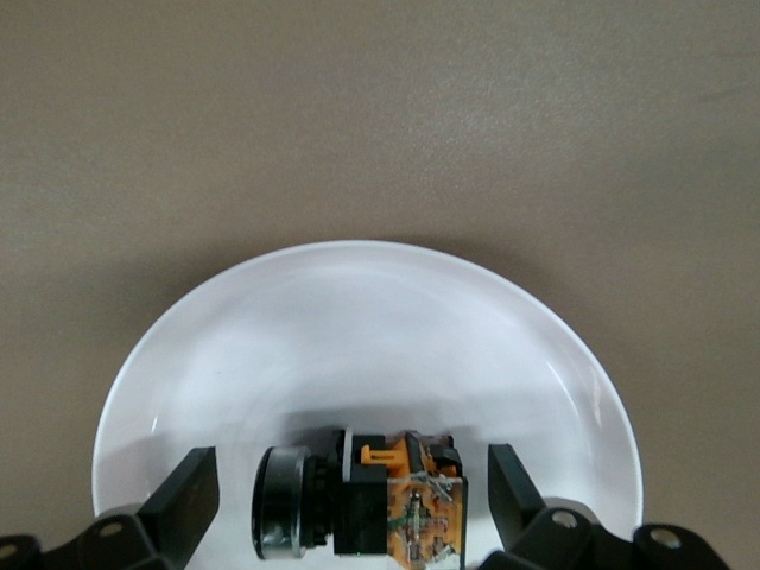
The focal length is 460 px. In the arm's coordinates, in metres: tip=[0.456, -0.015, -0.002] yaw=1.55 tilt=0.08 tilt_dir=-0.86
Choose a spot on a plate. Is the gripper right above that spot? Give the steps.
Plate: pixel (373, 337)
Where the gripper would land: (352, 454)
Error right in the picture ≈ 0.008 m
Error up in the picture ≈ 0.042 m
Picture right, in the arm's axes = (cos(yaw), sin(yaw)) = (cos(1.55), sin(1.55)) = (0.021, 1.000)
Picture up, in the arm's axes = (-sin(yaw), cos(yaw)) = (-1.000, 0.021)
Move = error right * picture right + error up * picture up = 0.008 * (0.021, 1.000) + 0.042 * (-1.000, 0.021) = (-0.042, 0.009) m
New position = tip + move = (0.456, -0.015) + (-0.042, 0.009) = (0.414, -0.006) m
Length of the move = sqrt((-0.042)^2 + 0.009^2) = 0.043 m
Lined up (within 0.02 m)? 0.043 >= 0.02, so no
